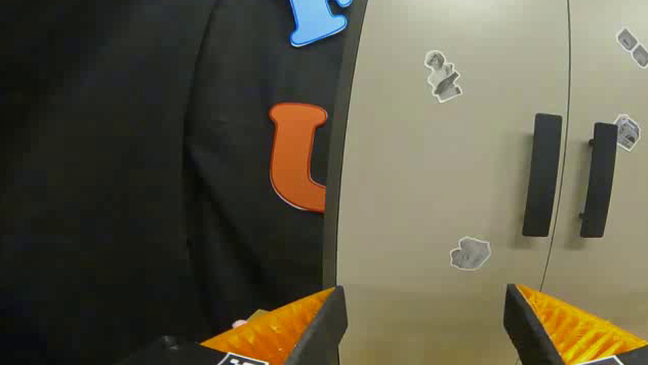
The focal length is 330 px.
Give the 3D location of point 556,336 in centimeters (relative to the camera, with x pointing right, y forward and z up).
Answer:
(6.6, 7.4, -6.0)

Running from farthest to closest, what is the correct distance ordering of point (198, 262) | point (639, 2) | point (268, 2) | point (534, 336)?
point (198, 262) > point (268, 2) > point (639, 2) > point (534, 336)

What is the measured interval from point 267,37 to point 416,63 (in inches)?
23.48

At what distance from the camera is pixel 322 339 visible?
0.12 meters

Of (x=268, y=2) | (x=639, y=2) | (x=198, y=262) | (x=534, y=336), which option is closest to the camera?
(x=534, y=336)

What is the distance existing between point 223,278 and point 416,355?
2.061 feet

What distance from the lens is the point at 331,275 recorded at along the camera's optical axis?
0.36 m

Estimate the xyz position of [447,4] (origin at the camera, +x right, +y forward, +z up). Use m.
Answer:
(0.119, 0.287, 0.219)

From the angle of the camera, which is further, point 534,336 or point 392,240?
point 392,240

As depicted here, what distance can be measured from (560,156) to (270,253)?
0.69 m

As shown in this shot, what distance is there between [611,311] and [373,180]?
353 mm

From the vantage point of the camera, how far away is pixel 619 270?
25.5 cm

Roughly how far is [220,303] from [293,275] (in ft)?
0.89

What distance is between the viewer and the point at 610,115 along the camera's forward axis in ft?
0.80

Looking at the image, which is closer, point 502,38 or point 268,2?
point 502,38

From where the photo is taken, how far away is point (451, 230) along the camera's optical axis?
31.7 cm

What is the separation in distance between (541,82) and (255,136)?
0.65 m

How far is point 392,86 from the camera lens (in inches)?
12.40

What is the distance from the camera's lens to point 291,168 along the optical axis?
2.545 ft

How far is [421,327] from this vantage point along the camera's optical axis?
344 millimetres

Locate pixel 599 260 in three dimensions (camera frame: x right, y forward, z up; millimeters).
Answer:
(300, 268, -116)

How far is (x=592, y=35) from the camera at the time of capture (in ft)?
0.78

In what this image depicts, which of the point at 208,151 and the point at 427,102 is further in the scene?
the point at 208,151
